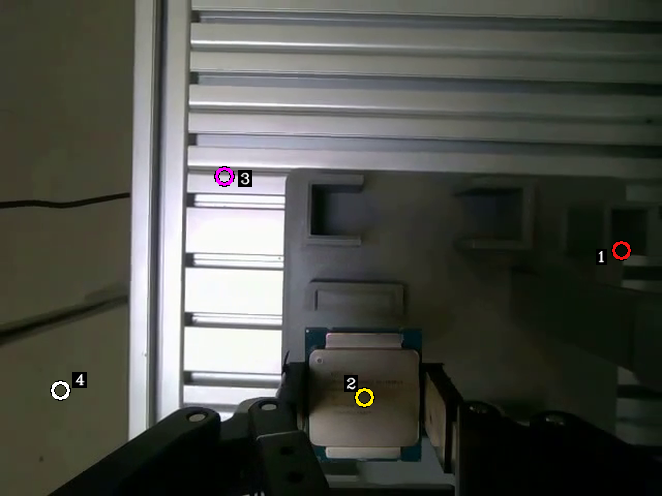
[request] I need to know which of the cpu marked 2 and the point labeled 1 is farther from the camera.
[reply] The point labeled 1
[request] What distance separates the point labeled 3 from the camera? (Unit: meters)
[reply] 0.27 m
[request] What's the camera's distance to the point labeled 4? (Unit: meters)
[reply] 1.11 m
